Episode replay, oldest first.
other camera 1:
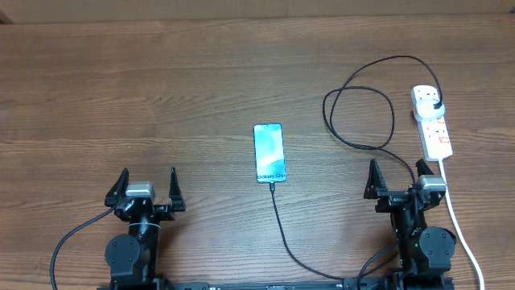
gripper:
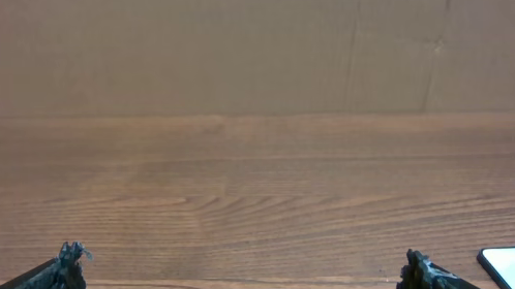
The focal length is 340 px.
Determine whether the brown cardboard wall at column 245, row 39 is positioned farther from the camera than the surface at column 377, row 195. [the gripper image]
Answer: Yes
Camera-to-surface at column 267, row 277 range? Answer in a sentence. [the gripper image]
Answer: Looking through the camera, the surface at column 267, row 277 is about 11.8 inches away.
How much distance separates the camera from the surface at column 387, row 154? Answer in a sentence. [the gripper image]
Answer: The surface at column 387, row 154 sits 19.5 inches from the camera.
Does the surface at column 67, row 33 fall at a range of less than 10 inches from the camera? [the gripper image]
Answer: No
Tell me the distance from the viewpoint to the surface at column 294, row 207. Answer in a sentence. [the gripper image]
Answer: The camera depth at the surface at column 294, row 207 is 15.2 inches.
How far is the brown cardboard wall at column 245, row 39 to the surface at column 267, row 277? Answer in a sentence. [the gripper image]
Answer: Going straight from the brown cardboard wall at column 245, row 39 to the surface at column 267, row 277 covers 15.8 inches.
